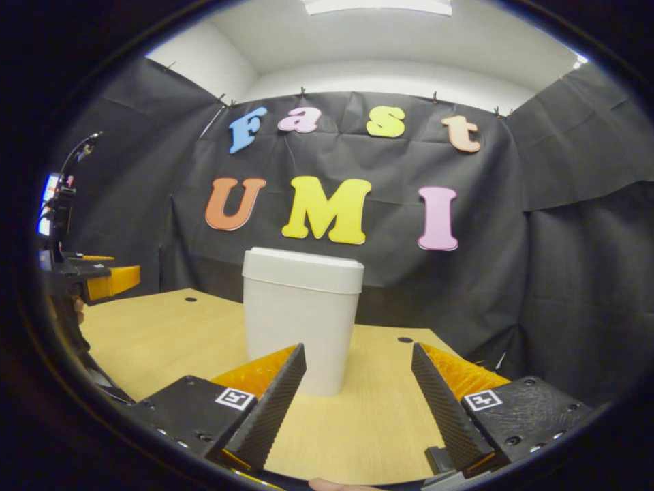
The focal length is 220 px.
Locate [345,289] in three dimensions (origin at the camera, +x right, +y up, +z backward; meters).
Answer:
(0.023, -0.067, -0.289)

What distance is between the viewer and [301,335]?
0.292 m

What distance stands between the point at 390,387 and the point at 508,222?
0.845m

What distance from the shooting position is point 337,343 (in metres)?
0.290

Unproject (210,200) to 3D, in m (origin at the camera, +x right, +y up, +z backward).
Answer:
(-0.593, 0.257, -0.963)

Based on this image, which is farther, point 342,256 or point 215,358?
point 342,256

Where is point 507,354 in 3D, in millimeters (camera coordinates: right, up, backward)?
(783, -564, -597)

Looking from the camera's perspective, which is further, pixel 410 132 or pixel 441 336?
pixel 410 132

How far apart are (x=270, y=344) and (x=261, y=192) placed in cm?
79.1

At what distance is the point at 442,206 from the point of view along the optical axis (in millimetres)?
753

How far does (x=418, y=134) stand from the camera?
2.696 ft

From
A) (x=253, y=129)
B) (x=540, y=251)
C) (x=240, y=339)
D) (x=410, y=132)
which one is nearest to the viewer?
(x=240, y=339)

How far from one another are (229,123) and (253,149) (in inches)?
13.19

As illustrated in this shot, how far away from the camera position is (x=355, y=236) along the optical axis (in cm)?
82.7

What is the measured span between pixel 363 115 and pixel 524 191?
0.866 metres

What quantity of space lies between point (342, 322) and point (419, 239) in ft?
1.950

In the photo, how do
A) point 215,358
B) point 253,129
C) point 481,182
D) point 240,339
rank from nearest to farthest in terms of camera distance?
point 215,358, point 240,339, point 481,182, point 253,129

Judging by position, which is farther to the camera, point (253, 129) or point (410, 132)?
point (253, 129)

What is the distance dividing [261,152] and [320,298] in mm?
957

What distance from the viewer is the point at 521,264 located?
0.634 metres

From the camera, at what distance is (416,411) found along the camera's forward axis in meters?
0.230

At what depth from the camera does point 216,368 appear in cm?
31.5

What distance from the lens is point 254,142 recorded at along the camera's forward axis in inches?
38.40
